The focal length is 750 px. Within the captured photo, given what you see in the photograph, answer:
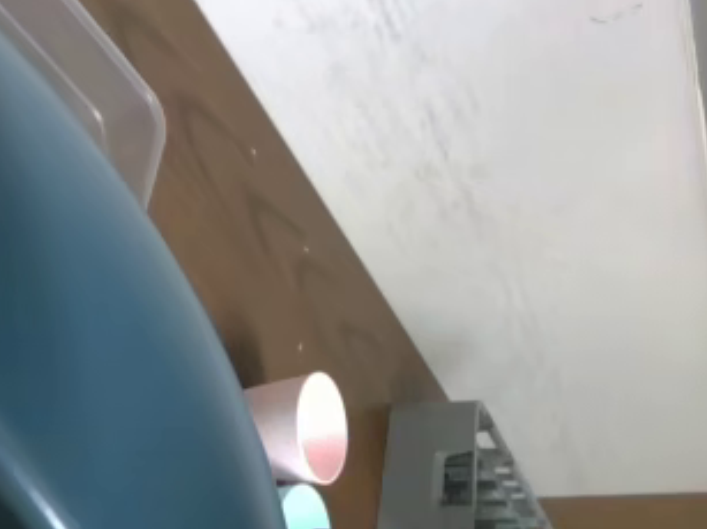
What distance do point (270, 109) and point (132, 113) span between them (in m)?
0.346

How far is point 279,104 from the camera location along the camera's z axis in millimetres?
699

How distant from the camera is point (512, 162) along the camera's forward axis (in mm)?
724

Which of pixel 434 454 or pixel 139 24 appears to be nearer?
pixel 139 24

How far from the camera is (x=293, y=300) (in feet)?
2.272

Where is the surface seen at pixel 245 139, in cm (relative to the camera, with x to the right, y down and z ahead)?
(-9.7, -11.0, 65.8)

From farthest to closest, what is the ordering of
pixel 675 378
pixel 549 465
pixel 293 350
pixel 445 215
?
pixel 549 465
pixel 675 378
pixel 445 215
pixel 293 350

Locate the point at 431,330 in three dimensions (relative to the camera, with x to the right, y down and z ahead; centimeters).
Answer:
(9.6, 8.3, 95.6)

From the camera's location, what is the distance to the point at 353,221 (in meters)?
0.812

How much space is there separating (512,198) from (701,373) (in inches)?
15.53

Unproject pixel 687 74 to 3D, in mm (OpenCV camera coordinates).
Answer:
(266, -152, 638)

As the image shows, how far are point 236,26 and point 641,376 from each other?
0.672 m

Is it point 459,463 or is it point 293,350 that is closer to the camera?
point 293,350

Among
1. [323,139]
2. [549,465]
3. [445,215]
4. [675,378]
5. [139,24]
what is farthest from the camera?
[549,465]

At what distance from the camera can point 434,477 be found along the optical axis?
2.604 ft

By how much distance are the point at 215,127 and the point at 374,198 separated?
21.7cm

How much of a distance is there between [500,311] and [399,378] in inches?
5.67

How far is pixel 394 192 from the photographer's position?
0.772 metres

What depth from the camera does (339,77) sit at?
0.669 metres

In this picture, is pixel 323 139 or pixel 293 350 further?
pixel 323 139

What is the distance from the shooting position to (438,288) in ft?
2.907

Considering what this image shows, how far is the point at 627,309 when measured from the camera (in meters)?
0.880

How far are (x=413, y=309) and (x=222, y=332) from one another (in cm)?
39.0
